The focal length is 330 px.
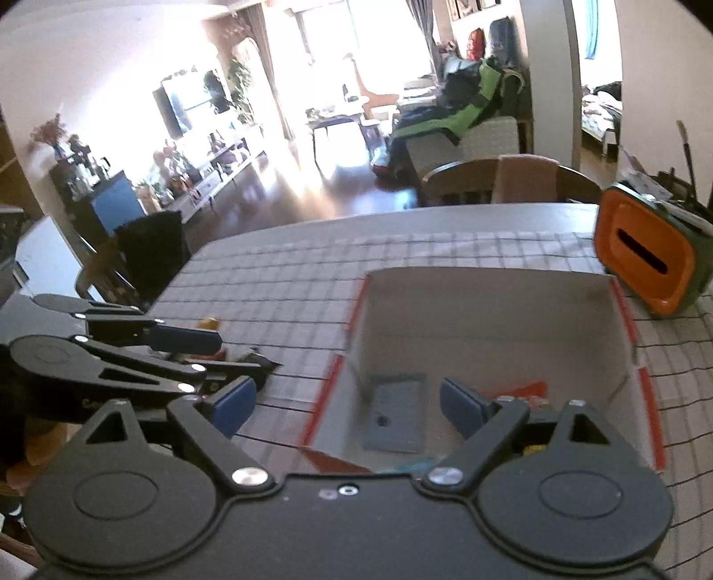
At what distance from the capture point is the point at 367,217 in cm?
67.8

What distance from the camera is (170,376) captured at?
13.4 centimetres

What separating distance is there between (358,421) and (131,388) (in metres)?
0.259

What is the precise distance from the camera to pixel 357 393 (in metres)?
0.326

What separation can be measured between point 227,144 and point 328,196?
5.679 ft

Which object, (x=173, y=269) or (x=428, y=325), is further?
(x=173, y=269)

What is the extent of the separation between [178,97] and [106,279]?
2.303m

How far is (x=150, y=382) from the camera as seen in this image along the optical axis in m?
0.119

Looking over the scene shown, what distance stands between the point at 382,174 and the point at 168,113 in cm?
237.7

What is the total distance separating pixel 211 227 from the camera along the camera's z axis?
2914mm

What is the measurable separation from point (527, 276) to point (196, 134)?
393.3cm

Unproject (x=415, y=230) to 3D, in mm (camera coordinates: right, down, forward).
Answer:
(123, -138, 602)

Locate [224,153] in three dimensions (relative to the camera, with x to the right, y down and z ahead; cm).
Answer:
(-144.5, -173.2, 335.3)

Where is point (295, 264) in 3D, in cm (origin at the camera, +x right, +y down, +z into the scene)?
(-10.1, -7.4, 61.2)

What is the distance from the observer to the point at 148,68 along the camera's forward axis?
2282 millimetres

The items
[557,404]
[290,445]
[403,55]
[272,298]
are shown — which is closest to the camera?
[557,404]

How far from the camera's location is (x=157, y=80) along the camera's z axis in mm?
2438

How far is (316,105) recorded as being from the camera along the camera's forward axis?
11.302ft

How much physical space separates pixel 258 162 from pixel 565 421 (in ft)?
15.338

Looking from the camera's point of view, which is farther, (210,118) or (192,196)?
(210,118)

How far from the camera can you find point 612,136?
2111 millimetres

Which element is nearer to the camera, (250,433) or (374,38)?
(250,433)

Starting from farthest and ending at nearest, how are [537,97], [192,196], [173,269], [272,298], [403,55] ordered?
[403,55], [192,196], [537,97], [173,269], [272,298]
